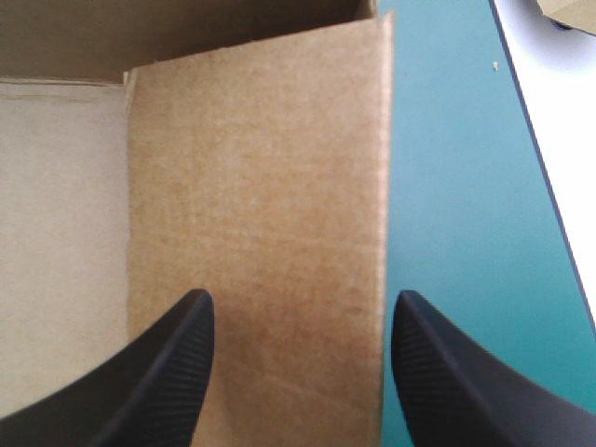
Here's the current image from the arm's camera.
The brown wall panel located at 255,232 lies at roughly twelve centimetres from the camera.
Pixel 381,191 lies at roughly nine centimetres from the camera.
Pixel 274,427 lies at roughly twelve centimetres from the camera.
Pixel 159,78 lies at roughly sixteen centimetres from the camera.
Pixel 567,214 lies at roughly twenty-two centimetres from the camera.
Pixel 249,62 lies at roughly twelve centimetres from the camera.
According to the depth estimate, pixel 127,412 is seven centimetres from the camera.
